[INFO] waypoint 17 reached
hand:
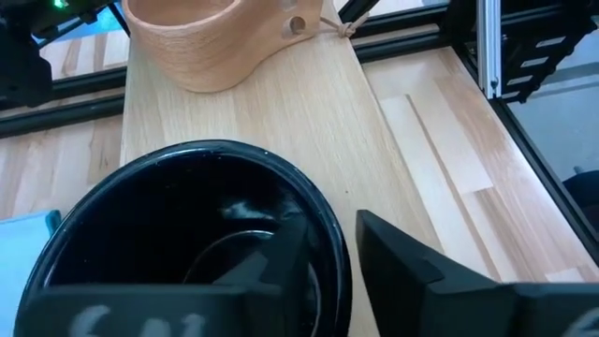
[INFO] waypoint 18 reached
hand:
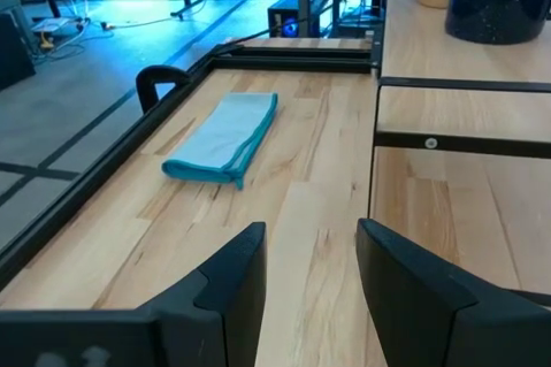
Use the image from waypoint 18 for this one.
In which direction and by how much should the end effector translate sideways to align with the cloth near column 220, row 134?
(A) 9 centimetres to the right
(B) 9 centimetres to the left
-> B
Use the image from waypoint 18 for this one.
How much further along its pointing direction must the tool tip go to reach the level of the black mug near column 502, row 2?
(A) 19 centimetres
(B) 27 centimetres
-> B
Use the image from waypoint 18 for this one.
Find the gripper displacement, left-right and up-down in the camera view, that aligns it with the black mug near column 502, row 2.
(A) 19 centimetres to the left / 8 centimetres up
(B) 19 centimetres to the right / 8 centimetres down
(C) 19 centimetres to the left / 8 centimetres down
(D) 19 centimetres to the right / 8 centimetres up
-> D
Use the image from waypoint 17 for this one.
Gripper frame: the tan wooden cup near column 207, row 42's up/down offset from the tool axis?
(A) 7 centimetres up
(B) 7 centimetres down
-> A
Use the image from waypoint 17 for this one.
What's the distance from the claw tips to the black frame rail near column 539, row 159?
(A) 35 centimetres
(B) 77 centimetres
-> A
